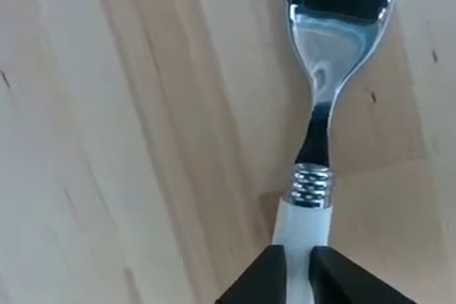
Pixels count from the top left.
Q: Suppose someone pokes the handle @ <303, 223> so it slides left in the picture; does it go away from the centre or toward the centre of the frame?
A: Toward the centre
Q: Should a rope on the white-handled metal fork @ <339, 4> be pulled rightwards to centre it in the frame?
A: No
